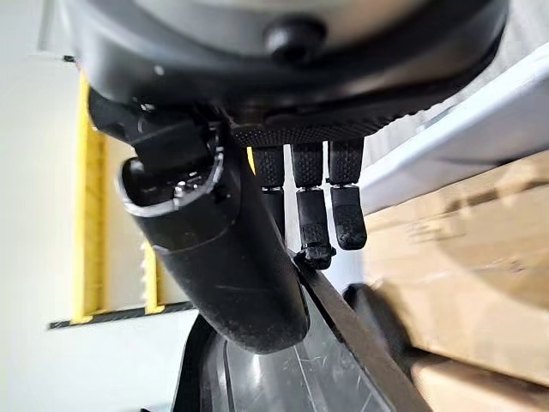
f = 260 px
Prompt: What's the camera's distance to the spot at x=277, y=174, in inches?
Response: The camera is 6.0 inches from the spot at x=277, y=174.

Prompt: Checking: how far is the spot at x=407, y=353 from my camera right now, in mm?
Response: The spot at x=407, y=353 sits about 388 millimeters away.

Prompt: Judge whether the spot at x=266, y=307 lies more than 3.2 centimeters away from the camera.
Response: Yes

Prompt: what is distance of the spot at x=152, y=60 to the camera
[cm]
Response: The camera is 4.6 centimeters from the spot at x=152, y=60.

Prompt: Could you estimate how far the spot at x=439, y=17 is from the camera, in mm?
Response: Somewhere near 43 millimeters.

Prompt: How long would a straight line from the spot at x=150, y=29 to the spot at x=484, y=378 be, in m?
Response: approx 0.428 meters

